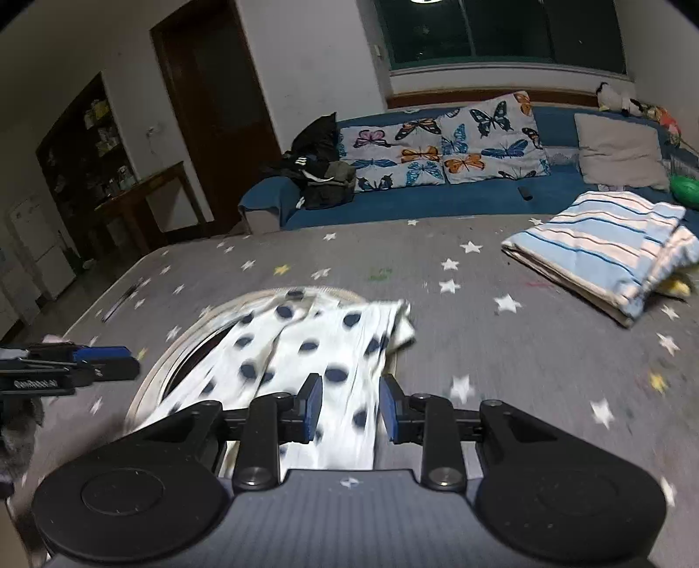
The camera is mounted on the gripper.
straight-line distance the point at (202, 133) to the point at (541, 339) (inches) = 115.9
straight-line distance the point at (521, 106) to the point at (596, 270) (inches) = 64.1
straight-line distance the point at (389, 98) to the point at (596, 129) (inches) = 54.7
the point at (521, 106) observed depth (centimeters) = 132.5
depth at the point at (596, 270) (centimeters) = 26.4
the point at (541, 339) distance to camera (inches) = 10.3
